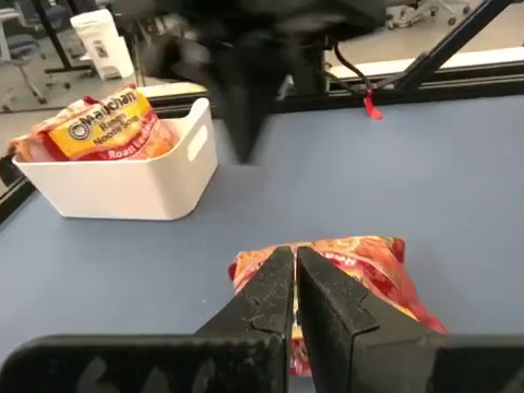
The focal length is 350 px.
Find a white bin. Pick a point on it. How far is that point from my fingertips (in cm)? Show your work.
Where the fingertips would meet: at (294, 261), depth ≈ 11.0 cm
White bin: at (126, 189), depth ≈ 35.5 cm
Forward = object depth - fingertip depth = 35.5 - 11.0 = 24.5 cm
Right of the fingertips ≈ -14.6 cm
Down from the fingertips ≈ -2.9 cm
Total distance = √(forward² + right² + down²) = √(24.5² + (-14.6)² + (-2.9)²) = 28.7 cm
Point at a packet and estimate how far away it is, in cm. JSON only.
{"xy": [366, 255], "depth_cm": 23.3}
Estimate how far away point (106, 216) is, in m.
0.395
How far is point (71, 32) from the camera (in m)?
3.901
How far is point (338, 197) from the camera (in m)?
0.366
